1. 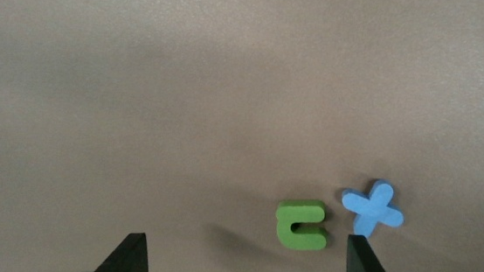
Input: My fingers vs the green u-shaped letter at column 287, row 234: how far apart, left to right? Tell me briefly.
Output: From here, 2 centimeters to the right.
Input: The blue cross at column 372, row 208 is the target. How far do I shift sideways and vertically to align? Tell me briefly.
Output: About 6 centimeters to the right and 2 centimeters up.
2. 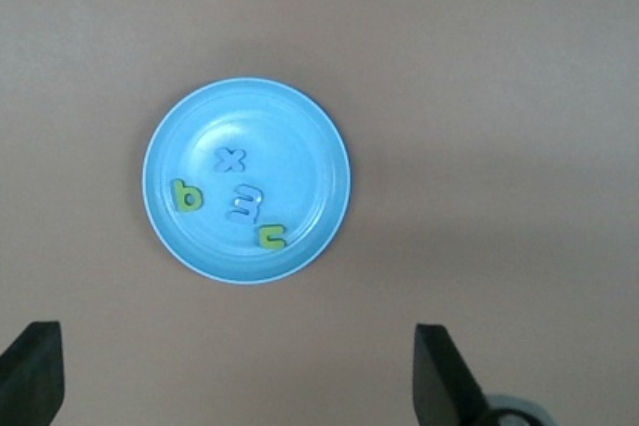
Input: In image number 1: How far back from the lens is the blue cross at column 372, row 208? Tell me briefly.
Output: Approximately 16 centimeters.
